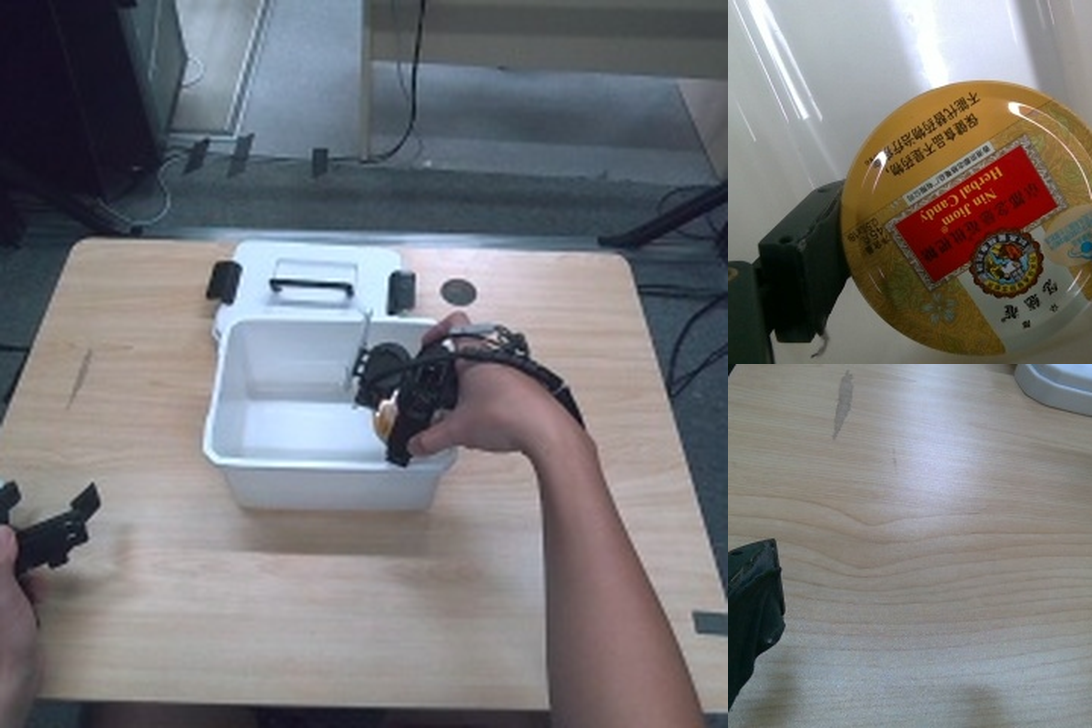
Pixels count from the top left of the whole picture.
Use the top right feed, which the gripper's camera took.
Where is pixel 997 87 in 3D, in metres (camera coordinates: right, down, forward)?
(0.020, -0.022, 0.074)

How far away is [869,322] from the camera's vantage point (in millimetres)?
199

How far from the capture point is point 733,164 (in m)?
0.173

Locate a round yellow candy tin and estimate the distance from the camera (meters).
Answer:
(978, 220), 0.080 meters

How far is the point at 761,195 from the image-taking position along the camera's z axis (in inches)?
6.99

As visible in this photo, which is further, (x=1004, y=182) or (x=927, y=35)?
(x=927, y=35)

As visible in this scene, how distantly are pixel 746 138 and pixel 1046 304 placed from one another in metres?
0.154

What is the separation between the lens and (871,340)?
201 millimetres

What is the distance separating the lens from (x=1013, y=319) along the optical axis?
84mm

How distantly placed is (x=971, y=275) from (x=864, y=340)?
14.4 cm

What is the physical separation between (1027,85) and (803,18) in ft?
0.394

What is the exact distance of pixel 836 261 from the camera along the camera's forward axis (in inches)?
3.29

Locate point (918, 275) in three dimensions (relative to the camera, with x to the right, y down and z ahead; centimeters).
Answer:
(0.2, 2.4, 8.4)

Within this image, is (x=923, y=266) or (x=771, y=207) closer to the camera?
(x=923, y=266)

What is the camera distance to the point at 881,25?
16.6 centimetres

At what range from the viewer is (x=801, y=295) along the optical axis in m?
0.070

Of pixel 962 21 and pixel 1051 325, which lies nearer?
pixel 1051 325
